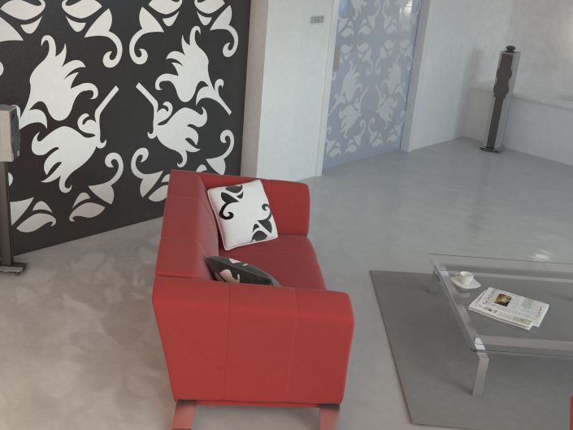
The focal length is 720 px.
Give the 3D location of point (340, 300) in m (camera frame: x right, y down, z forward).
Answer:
(0.25, 0.39, 3.33)

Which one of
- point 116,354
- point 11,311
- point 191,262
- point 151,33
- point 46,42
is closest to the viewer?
point 191,262

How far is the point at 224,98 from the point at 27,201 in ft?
6.06

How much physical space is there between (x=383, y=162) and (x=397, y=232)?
1909 mm

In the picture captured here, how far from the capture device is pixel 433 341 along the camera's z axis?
4.35 m

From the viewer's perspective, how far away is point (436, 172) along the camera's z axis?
746 centimetres

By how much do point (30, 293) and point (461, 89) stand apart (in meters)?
5.80

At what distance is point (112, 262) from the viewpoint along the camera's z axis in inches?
195

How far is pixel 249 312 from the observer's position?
3.21 metres

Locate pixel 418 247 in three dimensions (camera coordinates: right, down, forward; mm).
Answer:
(1014, 250, 5654)

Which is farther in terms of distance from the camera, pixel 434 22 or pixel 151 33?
pixel 434 22

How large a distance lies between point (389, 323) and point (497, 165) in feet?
12.9

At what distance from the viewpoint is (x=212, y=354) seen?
10.9 ft

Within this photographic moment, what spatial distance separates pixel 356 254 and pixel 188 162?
1546 mm

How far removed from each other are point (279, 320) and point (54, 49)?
8.48 ft

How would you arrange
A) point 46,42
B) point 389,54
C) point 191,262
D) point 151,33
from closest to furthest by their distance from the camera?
1. point 191,262
2. point 46,42
3. point 151,33
4. point 389,54

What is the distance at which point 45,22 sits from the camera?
455 cm

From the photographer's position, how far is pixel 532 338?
155 inches

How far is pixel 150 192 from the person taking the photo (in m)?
5.63

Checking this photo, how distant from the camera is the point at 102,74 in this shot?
16.3ft

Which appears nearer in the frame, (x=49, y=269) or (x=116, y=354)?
(x=116, y=354)

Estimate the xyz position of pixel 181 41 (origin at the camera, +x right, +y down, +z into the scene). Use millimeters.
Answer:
(-791, -1312, 5380)

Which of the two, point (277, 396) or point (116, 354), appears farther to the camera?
point (116, 354)
